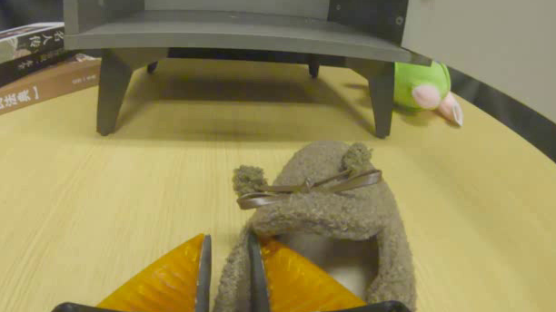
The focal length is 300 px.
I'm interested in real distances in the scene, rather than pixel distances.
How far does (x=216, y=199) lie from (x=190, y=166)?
5.6cm

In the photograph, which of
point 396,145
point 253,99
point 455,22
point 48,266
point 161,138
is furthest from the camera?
point 253,99

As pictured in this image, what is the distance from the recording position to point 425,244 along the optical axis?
218 mm

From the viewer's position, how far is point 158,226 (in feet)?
0.660

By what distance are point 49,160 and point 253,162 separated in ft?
0.694

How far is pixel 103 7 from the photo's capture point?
237 millimetres

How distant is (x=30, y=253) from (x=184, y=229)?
0.120 meters

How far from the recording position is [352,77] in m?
0.619

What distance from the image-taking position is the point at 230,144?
31.6 centimetres

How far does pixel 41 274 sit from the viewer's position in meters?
0.135

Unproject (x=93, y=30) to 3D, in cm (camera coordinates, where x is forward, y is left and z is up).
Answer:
(21.9, 17.3, 13.7)

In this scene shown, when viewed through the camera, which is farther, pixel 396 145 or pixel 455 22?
pixel 396 145

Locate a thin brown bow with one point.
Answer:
(359, 180)

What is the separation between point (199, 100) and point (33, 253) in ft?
1.056

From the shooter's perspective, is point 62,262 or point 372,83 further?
point 372,83

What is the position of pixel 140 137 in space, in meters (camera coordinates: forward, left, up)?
(0.301, 0.150, 0.022)

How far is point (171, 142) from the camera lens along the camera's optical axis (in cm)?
30.1

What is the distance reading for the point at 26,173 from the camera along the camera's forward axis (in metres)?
0.210
